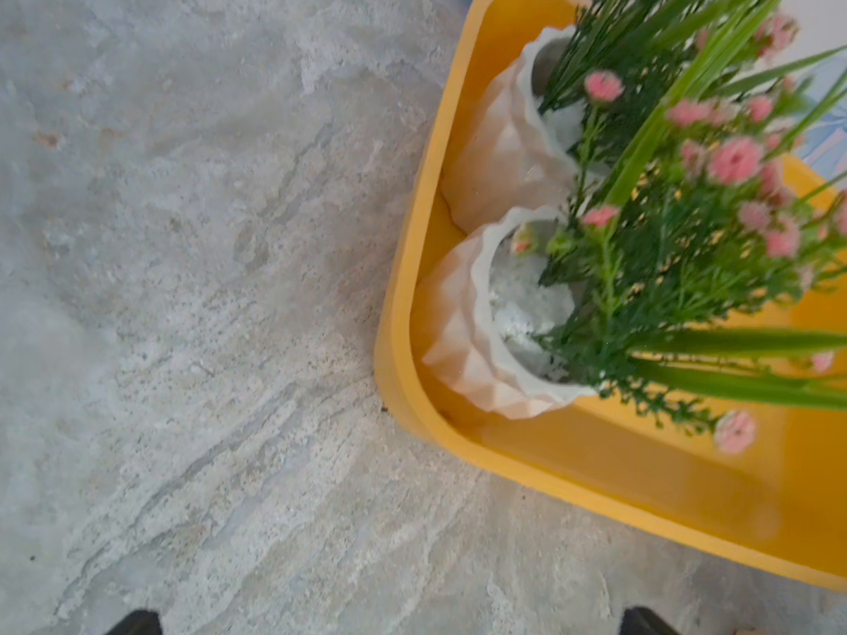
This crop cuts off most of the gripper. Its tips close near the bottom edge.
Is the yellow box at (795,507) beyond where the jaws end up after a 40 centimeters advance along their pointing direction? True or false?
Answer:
False.
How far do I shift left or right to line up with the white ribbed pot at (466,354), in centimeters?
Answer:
3.2 centimeters to the right or so.
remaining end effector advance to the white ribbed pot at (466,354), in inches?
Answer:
Approx. 4.8 inches.
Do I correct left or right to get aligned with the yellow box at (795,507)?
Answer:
I'd say right.
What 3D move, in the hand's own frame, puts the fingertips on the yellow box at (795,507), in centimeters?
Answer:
Move 28.8 centimeters to the right, 15.4 centimeters down and 19.4 centimeters forward.
